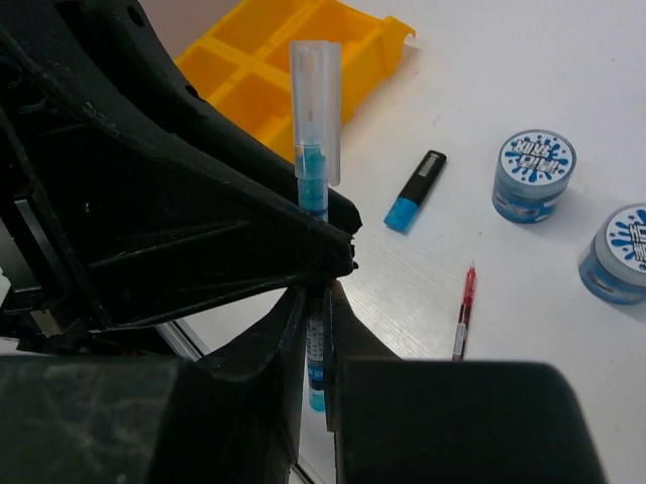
Of the spot at pixel x=49, y=100 and the spot at pixel x=394, y=326, the camera is closer to the spot at pixel x=49, y=100.
The spot at pixel x=90, y=364 appears at a camera distance of 0.03 metres.
The picture puts the spot at pixel x=4, y=237 at a depth of 0.11 metres.
The direct distance between the spot at pixel x=49, y=100 and the spot at pixel x=273, y=349 works out to 0.09 metres.
The spot at pixel x=273, y=349 has a depth from the camera of 0.08 metres.
The distance from the camera to the spot at pixel x=495, y=146 is 0.45 metres.
Between the spot at pixel x=575, y=35 and the spot at pixel x=90, y=364, the distance is 0.61 metres.
